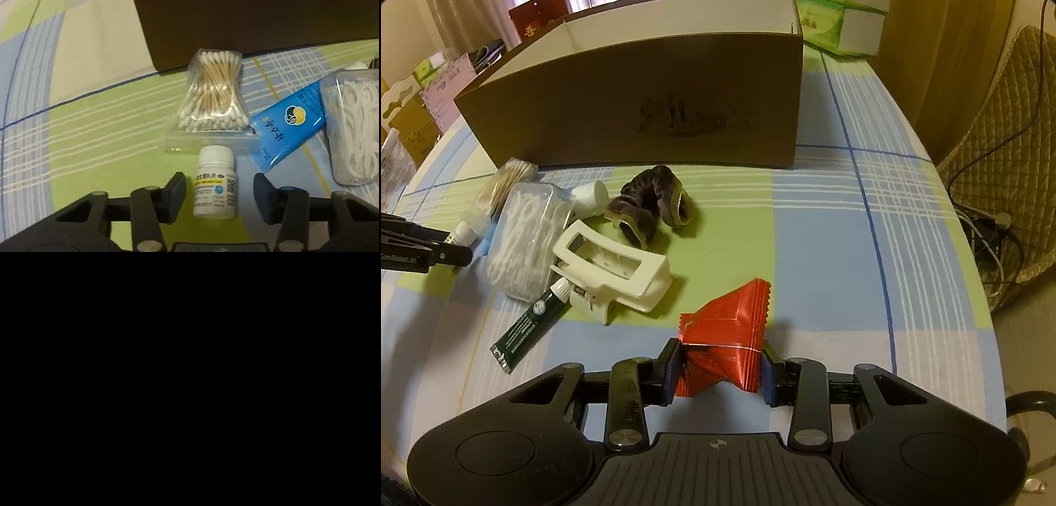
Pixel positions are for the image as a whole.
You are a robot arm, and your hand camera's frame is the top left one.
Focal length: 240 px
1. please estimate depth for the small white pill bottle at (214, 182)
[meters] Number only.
0.148
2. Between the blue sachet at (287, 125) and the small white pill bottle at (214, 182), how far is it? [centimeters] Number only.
7.9
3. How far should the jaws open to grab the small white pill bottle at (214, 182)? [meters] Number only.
0.027
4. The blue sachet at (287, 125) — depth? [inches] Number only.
7.5
